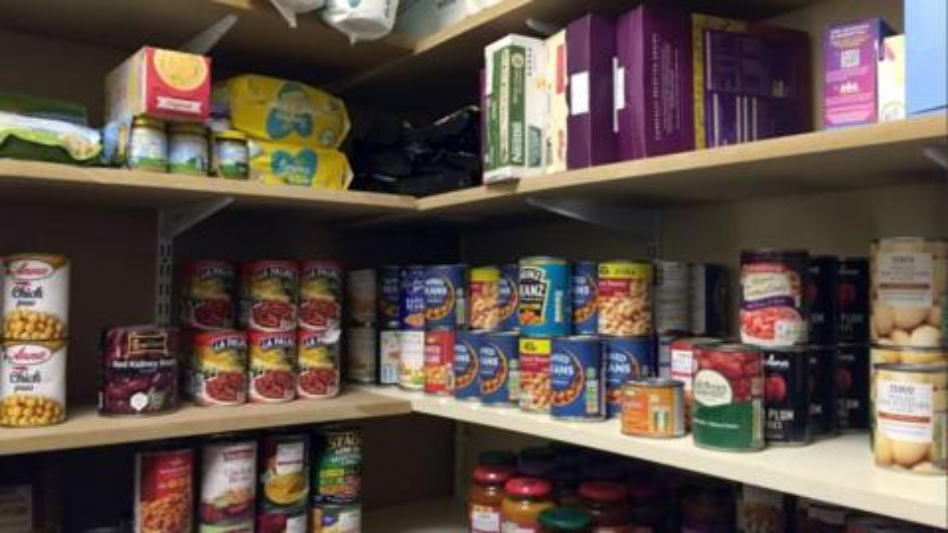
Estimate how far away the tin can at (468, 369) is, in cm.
148.3
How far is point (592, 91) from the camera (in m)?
1.249
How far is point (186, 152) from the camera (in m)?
1.407
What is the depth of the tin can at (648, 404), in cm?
111.8
